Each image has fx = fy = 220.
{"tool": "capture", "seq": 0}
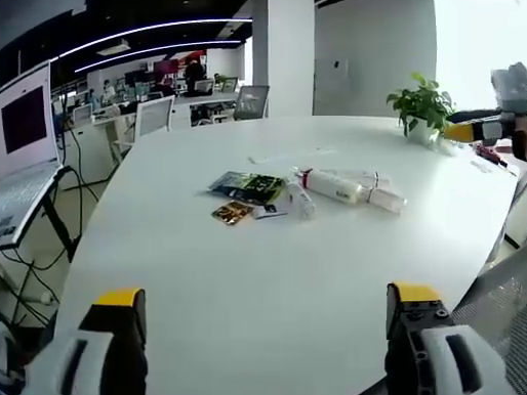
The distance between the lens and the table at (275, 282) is 0.275 m.
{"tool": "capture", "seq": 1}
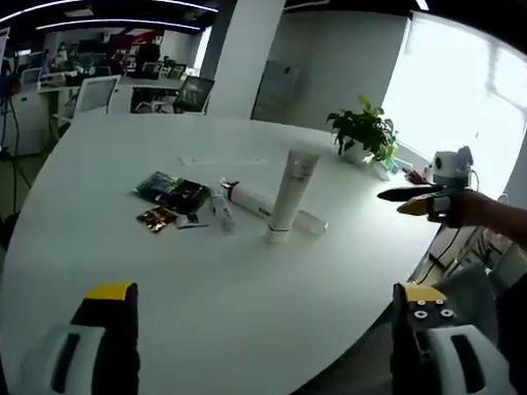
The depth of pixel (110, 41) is 2.707 m.
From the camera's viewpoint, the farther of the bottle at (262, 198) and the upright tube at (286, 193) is the bottle.
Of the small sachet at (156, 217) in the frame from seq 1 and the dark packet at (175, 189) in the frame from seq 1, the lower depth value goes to the small sachet.
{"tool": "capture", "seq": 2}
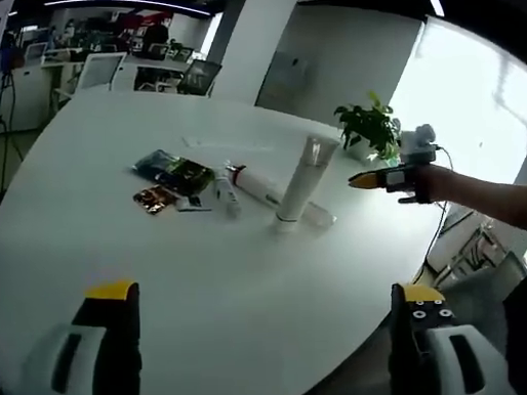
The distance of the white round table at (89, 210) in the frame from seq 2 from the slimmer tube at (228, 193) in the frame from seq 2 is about 0.248 m.
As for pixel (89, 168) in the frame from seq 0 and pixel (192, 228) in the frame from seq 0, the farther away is pixel (89, 168) in the frame from seq 0.
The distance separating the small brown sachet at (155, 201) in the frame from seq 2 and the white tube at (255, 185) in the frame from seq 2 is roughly 0.201 m.
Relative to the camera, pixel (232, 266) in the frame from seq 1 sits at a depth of 0.339 m.
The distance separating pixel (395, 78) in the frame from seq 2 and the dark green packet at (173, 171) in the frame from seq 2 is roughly 2.764 m.
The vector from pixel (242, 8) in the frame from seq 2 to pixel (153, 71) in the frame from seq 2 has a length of 1.388 m.
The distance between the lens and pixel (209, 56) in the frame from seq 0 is 5.066 m.
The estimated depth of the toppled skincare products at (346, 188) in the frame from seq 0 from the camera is 0.416 m.
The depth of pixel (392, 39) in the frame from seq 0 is 1.903 m.
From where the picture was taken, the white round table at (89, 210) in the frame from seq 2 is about 0.262 m away.
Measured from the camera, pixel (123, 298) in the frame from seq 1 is 0.075 m away.
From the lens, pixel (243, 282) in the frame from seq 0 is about 0.274 m away.
